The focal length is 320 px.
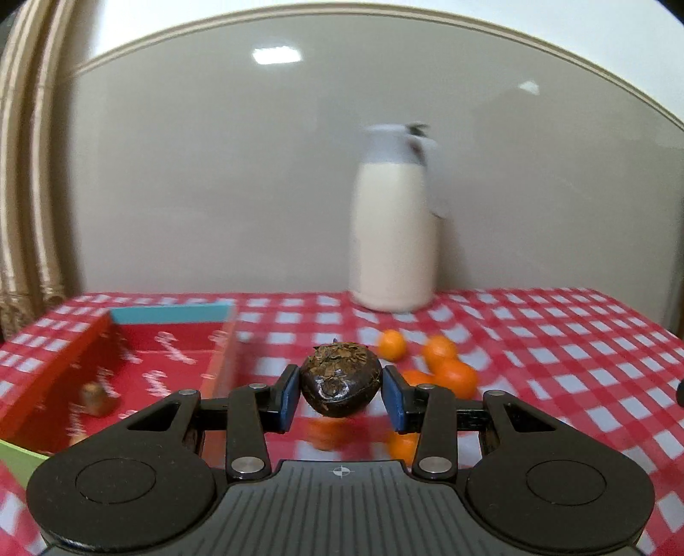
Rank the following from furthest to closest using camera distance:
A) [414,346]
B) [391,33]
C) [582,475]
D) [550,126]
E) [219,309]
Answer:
1. [550,126]
2. [391,33]
3. [414,346]
4. [219,309]
5. [582,475]

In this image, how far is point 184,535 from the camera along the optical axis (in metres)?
0.038

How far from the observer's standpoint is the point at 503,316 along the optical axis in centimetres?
43.6

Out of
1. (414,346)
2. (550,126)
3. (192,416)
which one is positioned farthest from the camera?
(550,126)

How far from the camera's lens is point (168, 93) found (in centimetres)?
45.8

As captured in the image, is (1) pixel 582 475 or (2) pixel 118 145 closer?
(1) pixel 582 475

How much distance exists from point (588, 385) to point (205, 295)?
0.582m

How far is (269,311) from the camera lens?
1.524 feet

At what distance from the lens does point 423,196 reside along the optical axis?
404 millimetres

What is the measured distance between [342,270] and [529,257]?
1.253ft

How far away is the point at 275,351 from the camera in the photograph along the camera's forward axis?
14.01 inches

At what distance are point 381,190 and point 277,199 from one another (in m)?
0.209

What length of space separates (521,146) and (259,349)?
58.3cm

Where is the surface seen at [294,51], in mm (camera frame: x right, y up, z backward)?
(-84, 436, -445)

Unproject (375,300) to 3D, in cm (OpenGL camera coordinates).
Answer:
(4.8, -0.6, -45.4)

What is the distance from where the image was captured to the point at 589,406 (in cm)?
22.7

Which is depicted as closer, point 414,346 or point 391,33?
point 414,346

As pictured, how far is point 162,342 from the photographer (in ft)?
1.083

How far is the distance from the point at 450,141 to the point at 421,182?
7.27 inches

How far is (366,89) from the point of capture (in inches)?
18.57

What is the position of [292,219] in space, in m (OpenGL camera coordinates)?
(-0.086, 0.133, -0.544)

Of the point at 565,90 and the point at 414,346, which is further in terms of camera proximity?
the point at 565,90

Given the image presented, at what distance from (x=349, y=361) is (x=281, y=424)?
4.5 cm
